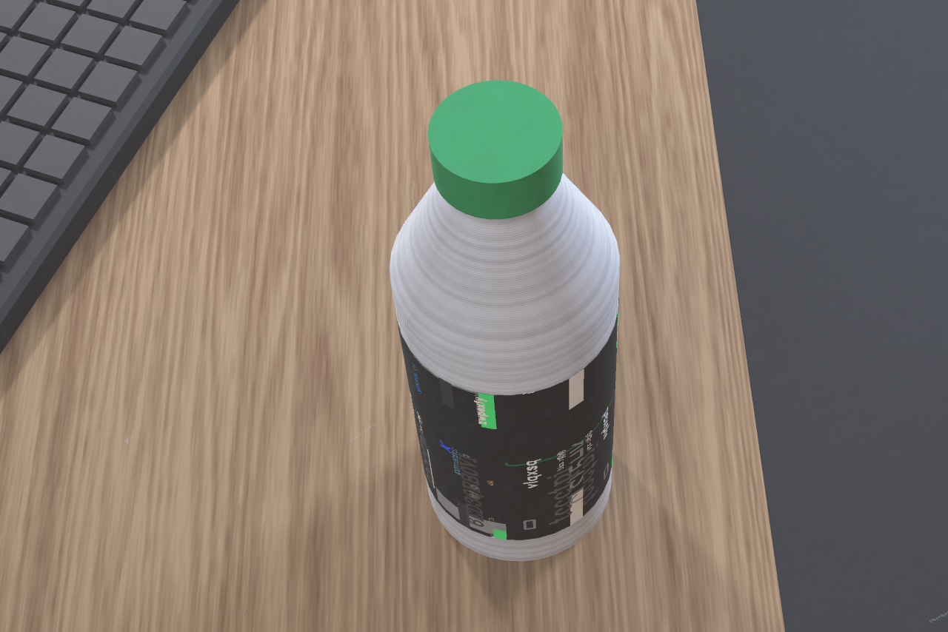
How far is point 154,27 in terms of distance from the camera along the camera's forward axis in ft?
1.863

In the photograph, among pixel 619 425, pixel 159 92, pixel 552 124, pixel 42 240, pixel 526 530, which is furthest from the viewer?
pixel 159 92

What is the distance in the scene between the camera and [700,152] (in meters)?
0.541

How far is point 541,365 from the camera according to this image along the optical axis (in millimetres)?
366

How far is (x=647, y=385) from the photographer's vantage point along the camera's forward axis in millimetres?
488

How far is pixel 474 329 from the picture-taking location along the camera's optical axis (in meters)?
0.358

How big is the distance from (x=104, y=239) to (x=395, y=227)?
10.4cm

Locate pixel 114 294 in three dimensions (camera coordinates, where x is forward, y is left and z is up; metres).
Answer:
(0.521, 0.124, 0.008)

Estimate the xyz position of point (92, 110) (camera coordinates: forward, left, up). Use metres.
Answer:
(0.546, 0.138, 0.074)

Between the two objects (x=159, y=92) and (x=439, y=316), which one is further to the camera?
(x=159, y=92)

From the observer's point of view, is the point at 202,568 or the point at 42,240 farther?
the point at 42,240

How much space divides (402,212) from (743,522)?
0.540 feet

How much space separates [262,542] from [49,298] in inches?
4.91

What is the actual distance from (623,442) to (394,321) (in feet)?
0.292

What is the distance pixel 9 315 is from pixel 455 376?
0.661 ft

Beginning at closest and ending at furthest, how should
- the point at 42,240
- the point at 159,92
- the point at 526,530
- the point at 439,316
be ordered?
1. the point at 439,316
2. the point at 526,530
3. the point at 42,240
4. the point at 159,92

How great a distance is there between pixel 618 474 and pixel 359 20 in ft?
0.724

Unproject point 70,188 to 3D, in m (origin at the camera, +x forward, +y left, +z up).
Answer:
(0.530, 0.142, 0.045)

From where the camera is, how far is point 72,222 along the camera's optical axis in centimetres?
52.5

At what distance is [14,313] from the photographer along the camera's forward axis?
508mm

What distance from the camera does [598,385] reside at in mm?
393

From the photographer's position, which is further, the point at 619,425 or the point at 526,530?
the point at 619,425

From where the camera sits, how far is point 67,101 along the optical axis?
1.812 feet
